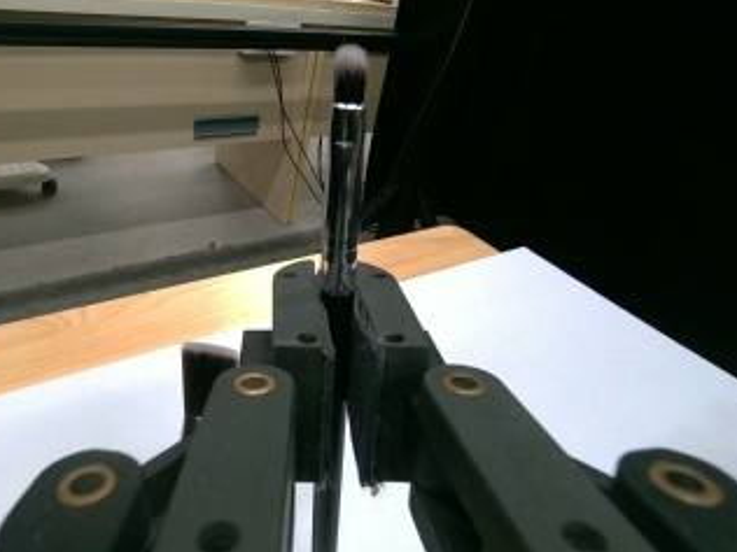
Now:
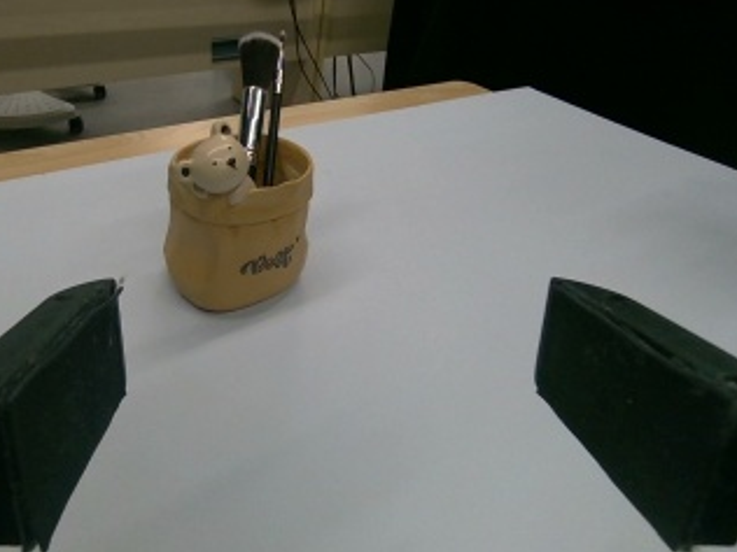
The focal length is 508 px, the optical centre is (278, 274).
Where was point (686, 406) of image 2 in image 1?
on the gripper
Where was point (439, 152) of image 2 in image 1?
hidden
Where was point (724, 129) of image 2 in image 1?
[713, 262]
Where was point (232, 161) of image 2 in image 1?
out of view
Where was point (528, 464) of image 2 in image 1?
out of view
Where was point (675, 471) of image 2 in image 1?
on the gripper
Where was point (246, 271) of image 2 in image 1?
out of view
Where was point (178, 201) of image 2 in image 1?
out of view
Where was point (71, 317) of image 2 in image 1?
on the gripper
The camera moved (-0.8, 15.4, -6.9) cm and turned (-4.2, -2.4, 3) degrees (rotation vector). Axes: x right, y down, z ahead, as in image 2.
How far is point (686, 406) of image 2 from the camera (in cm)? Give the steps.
Same point in image 1: it moves with the camera, so can't triangulate
Estimated depth ≈ 6.6 cm
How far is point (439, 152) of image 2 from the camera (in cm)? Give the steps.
Same point in image 1: hidden, so can't triangulate
Estimated depth ≈ 48.3 cm
